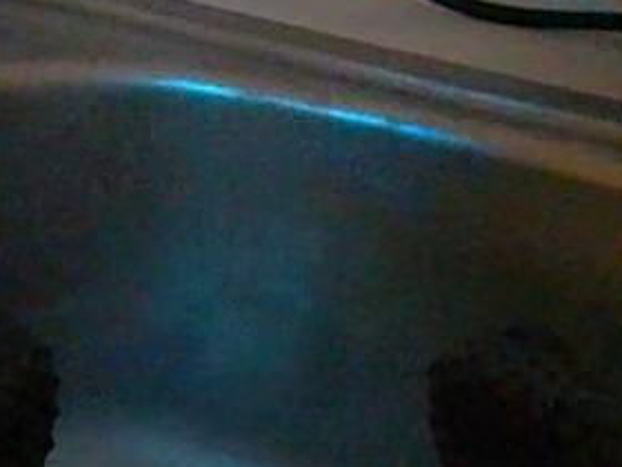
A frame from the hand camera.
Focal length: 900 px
<question>Tell me if the point at (121, 121) is nearer to the camera than 20 cm. Answer yes or no.</question>
<answer>no</answer>
<question>Where along the depth axis is the point at (52, 163), counting from the camera? Report lengths in centimetres.</question>
<answer>27.8 cm</answer>
<question>How far away does the point at (107, 141) sit from the point where this was shot? Report lengths in centimetres.</question>
<answer>28.1 cm</answer>
<question>Length of the straight line joining the point at (12, 130) and the point at (121, 121)? Report lengths in centimetres.</question>
<answer>3.4 cm</answer>
